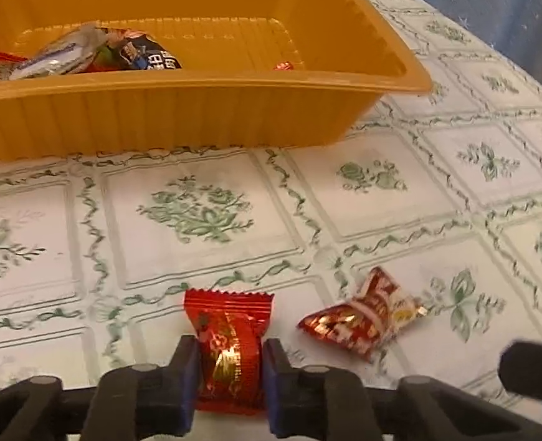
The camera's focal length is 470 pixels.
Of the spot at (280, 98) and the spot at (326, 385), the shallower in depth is the spot at (326, 385).
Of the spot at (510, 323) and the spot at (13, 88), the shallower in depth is the spot at (13, 88).
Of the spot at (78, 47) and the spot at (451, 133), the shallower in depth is the spot at (78, 47).
